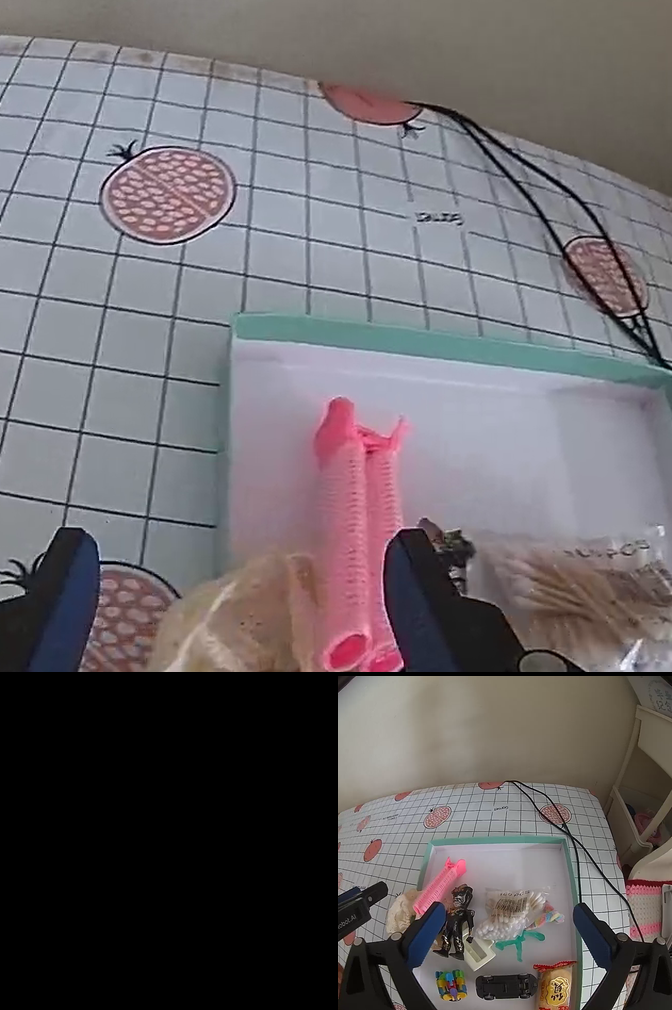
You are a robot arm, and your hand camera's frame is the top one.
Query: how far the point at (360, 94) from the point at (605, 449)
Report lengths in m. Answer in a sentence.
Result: distance from the point at (360, 94) to the point at (605, 449) is roughly 0.258m
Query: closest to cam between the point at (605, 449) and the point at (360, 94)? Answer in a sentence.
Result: Between the point at (360, 94) and the point at (605, 449), the nearer to the camera turns out to be the point at (605, 449).
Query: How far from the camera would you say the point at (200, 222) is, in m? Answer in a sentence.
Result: The z-distance from the camera to the point at (200, 222) is 0.304m.
